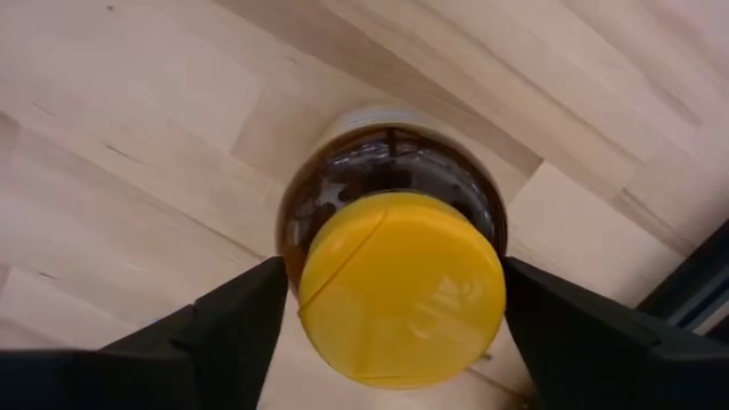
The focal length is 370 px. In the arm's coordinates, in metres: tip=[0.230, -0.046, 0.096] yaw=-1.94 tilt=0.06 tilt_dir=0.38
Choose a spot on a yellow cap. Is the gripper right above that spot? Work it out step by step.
Yellow cap: at (399, 286)
Where the gripper would land: (397, 269)
Error right in the picture ≈ -0.002 m
Error up in the picture ≈ 0.010 m (measured parallel to the ground, though from here the point appears below the landing spot)
Picture right, in the arm's axes = (cos(yaw), sin(yaw)) = (cos(-1.94), sin(-1.94)) = (-0.361, -0.933)
Picture up, in the arm's axes = (-sin(yaw), cos(yaw)) = (0.933, -0.361)
Move = error right × picture right + error up × picture up = -0.002 × (-0.361, -0.933) + 0.010 × (0.933, -0.361) = (0.010, -0.002) m
New position = tip + move = (0.230, -0.046) + (0.010, -0.002) = (0.240, -0.048) m
Length of the move = √(0.010² + (-0.002)²) = 0.010 m
Lined up (within 0.02 m)? 0.010 < 0.02, so yes
